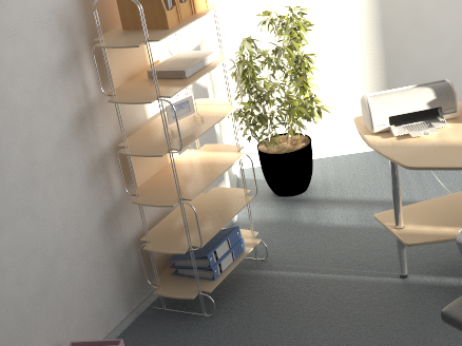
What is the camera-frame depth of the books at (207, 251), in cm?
477.5
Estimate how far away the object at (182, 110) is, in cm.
441.5
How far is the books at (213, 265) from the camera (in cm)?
479.7
